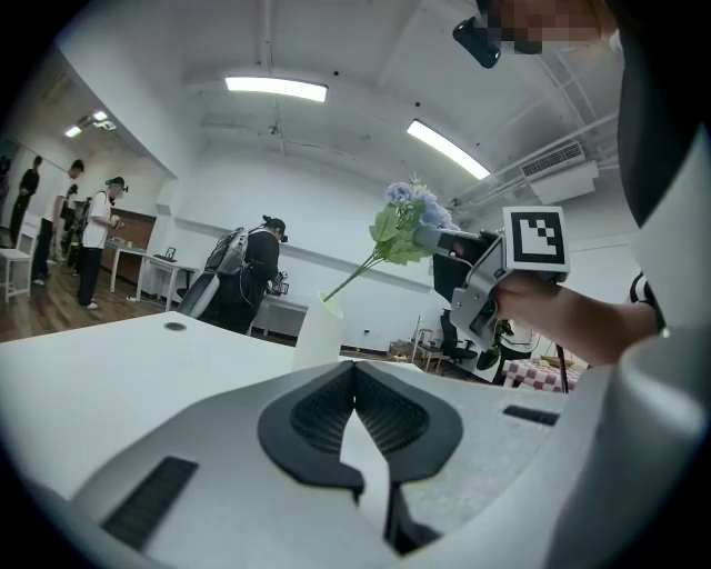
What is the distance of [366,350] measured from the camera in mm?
2794

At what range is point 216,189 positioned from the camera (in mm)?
2148

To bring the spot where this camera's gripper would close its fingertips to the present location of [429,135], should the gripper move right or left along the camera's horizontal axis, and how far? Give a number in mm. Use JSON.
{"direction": "right", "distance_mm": 805}

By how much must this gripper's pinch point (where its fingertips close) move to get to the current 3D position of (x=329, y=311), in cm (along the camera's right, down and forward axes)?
(-4.3, -1.1, 12.6)

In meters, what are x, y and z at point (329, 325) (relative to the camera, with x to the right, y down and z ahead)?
(-0.035, 0.062, 0.236)

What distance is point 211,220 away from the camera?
217.1 cm

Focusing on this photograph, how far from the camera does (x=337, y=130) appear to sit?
6.603 ft

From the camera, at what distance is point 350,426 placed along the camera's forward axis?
22.9cm

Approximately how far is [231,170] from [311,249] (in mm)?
2047

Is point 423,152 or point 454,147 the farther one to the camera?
point 423,152

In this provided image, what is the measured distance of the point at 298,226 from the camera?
8.300 ft

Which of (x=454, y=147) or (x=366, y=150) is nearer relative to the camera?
(x=454, y=147)

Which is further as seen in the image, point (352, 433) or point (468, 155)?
point (468, 155)

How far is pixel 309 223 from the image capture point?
8.425 feet

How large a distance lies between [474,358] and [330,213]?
345.8cm

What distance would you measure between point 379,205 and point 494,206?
227.7 centimetres

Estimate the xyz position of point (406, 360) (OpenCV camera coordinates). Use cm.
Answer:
(84.4, 126.3, 249.9)

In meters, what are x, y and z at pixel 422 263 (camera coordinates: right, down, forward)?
(1.292, -0.346, 3.003)

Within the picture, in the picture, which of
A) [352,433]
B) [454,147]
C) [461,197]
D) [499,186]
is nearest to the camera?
[352,433]

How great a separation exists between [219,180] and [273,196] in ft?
3.539

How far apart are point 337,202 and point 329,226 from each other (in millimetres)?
437

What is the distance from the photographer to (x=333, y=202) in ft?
8.669

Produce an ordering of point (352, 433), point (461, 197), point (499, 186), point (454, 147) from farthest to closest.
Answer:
point (461, 197), point (499, 186), point (454, 147), point (352, 433)

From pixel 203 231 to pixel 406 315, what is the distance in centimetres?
381.6

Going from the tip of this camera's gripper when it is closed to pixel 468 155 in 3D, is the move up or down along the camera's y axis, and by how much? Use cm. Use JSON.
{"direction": "up", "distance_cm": 152.0}

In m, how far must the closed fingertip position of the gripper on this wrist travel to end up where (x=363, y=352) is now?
2.906

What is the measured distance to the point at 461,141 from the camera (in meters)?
1.697
